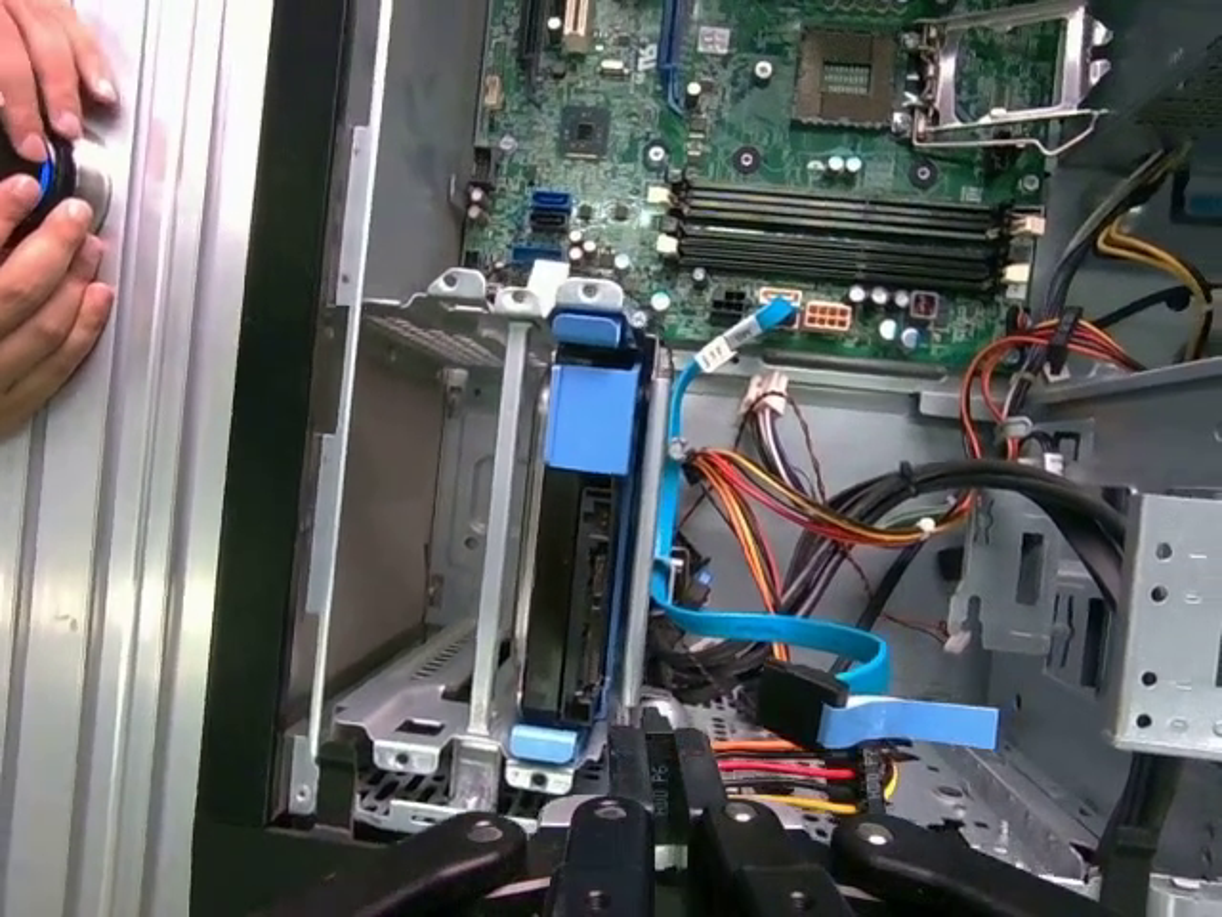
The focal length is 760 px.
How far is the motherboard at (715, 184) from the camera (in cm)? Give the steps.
Real size ≈ 24.2 cm
Endpoints: (470, 184), (1043, 184)
Size in the image = 1043 - 470 = 573 px
Distance from the camera = focal length * real size / size in the image = 760 * 24.2 / 573 = 32.1 cm
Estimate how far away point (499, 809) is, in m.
0.193
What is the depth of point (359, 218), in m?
0.185
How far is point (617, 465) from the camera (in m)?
0.190
